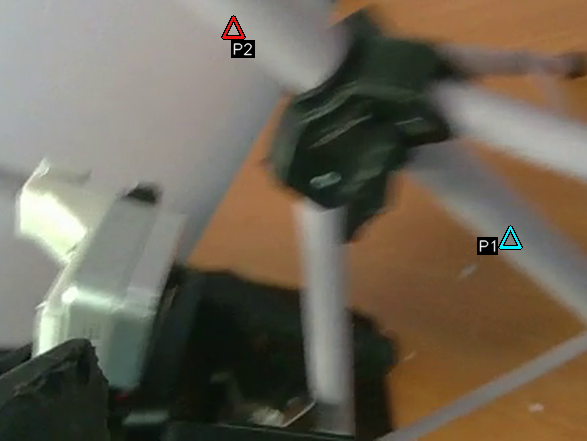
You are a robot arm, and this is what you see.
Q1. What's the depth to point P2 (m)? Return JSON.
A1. {"result_m": 0.155}

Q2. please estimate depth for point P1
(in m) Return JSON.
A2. {"result_m": 0.208}

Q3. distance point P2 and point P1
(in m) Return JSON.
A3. {"result_m": 0.118}

